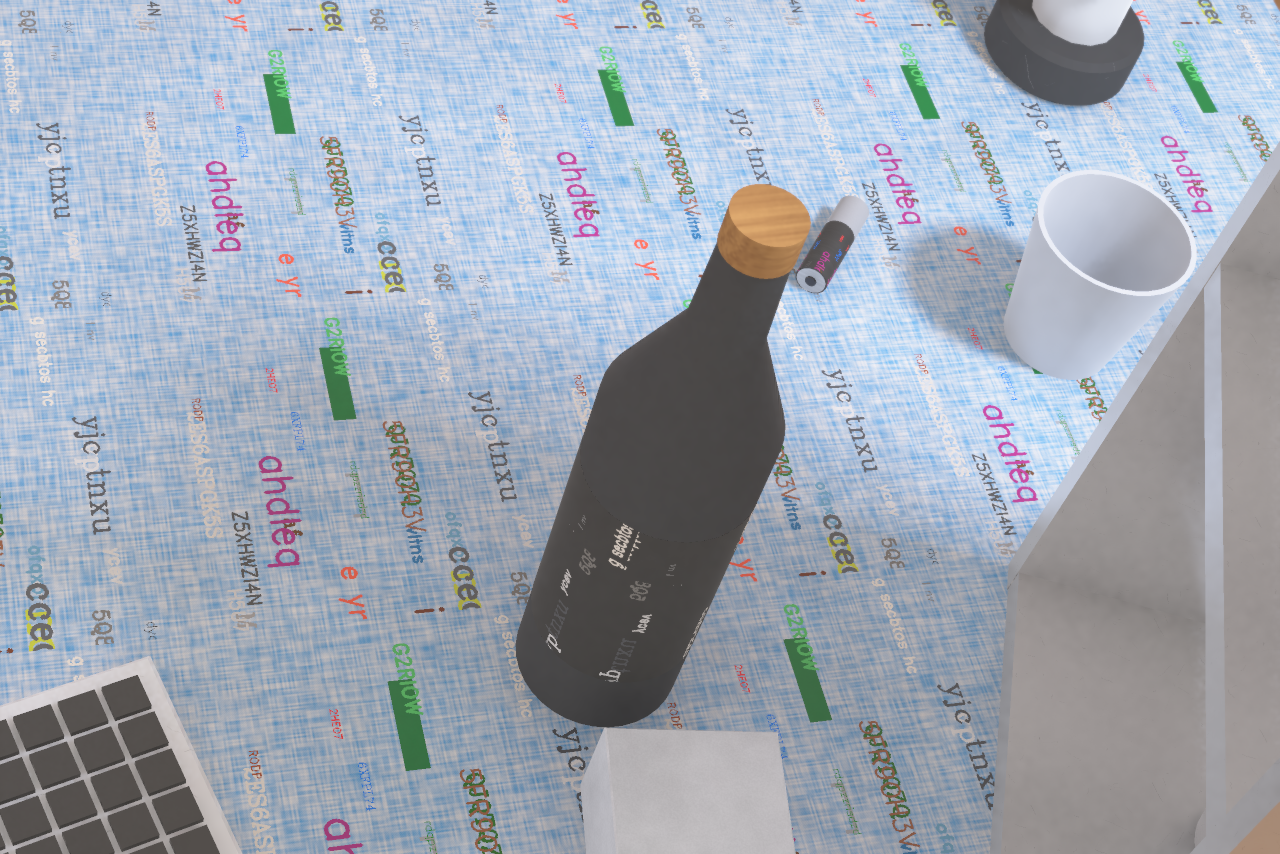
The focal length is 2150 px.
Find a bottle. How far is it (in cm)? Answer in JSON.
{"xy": [664, 481], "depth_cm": 82.5}
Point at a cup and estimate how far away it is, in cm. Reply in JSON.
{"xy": [1108, 249], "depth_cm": 117.0}
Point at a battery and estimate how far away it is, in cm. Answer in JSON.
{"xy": [832, 244], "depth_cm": 116.1}
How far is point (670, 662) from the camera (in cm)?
94.0
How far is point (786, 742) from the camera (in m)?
0.986
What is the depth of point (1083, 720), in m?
1.011
